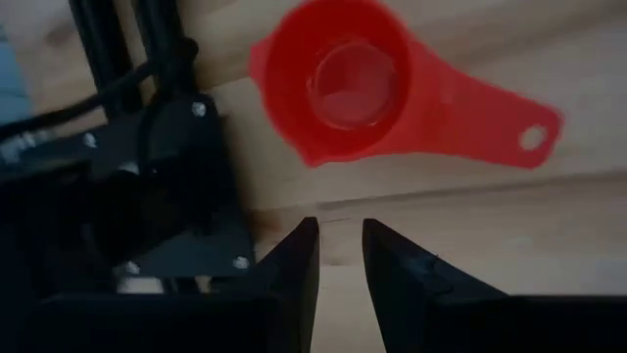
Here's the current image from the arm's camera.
- offset to the red cup, gripper frame: 2 cm to the right / 4 cm up / 9 cm forward
